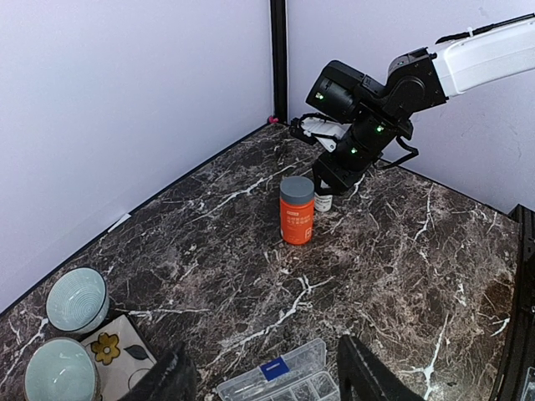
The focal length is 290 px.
**Question:** If the camera may only move in a straight line, which of the orange bottle near (296, 188) or the blue latch is the shorter trip to bump?
(A) the orange bottle
(B) the blue latch
**Answer:** (B)

**Question:** Suppose the picture is drawn on a screen starting at its top row. Which shows up first, the orange bottle near (296, 188) or the blue latch?
(A) the blue latch
(B) the orange bottle
**Answer:** (B)

**Question:** If the gripper closed right now aiming at the orange bottle near (296, 188), on which side of the gripper, from the camera's view, would the orange bottle near (296, 188) be left behind, left or right?
(A) left
(B) right
**Answer:** (B)

